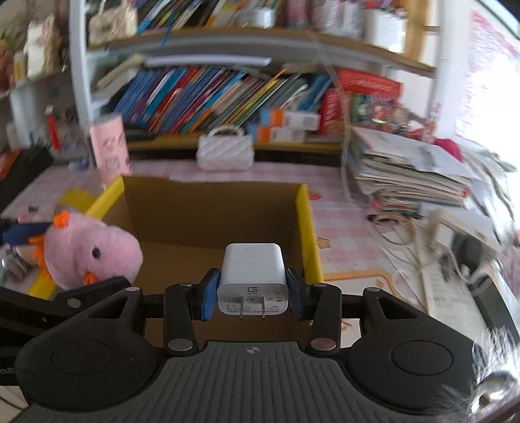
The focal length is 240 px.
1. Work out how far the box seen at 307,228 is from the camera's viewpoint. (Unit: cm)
22.4 cm
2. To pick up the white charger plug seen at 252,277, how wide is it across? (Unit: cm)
3.4 cm
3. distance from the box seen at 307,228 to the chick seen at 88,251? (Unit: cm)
18.3 cm
